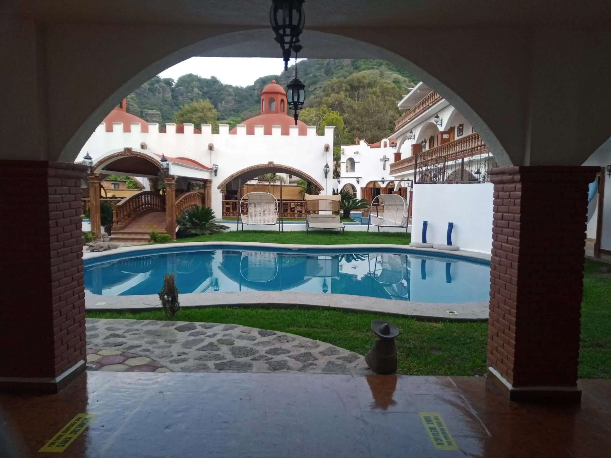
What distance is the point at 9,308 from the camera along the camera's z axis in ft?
11.2

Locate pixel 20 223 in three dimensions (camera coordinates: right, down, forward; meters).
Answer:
(-2.42, -0.05, 3.35)

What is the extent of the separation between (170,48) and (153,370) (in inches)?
124

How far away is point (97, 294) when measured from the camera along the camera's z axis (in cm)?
895

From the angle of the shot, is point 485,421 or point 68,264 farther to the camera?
point 68,264

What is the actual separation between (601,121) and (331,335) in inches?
145

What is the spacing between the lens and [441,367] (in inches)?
167

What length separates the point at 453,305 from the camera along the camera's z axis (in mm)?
6598

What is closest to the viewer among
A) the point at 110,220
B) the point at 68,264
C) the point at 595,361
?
the point at 68,264

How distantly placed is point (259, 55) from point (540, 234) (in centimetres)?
337

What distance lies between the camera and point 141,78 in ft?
12.0

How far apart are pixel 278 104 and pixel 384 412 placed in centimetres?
2526

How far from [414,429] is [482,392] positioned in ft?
3.22

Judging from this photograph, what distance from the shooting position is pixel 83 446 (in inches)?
107

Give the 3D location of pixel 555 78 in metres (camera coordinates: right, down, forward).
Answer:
(2.08, -1.26, 3.29)

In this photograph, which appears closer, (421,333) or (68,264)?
(68,264)

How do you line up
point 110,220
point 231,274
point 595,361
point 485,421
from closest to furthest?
point 485,421
point 595,361
point 231,274
point 110,220

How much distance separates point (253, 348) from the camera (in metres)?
4.74

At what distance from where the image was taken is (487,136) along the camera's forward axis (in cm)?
359

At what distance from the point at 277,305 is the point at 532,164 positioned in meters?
4.39

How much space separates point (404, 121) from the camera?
29469mm

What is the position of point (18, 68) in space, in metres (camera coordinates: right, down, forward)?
(-2.41, -1.35, 3.31)
